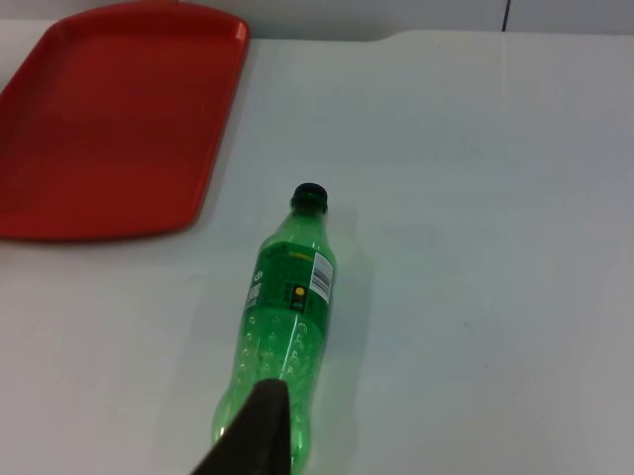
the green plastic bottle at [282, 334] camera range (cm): 39.8
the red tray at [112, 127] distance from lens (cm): 63.8
